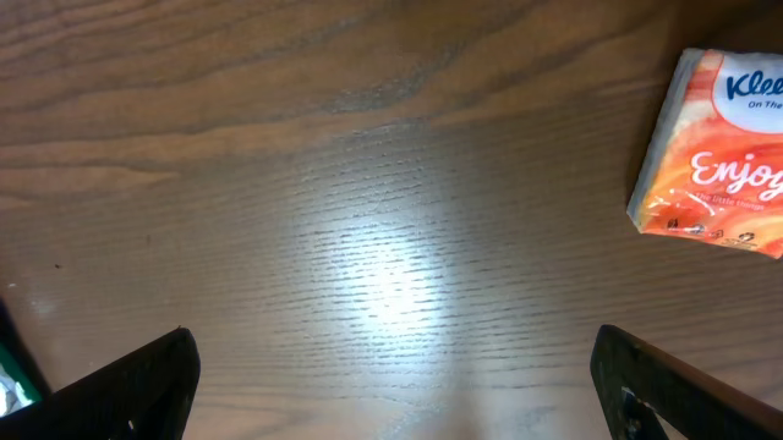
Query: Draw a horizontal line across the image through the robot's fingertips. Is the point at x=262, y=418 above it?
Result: No.
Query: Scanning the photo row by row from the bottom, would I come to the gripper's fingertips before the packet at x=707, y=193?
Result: Yes.
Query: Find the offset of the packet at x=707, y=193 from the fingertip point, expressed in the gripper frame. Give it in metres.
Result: The move is 0.118 m right, 0.019 m up and 0.065 m forward.
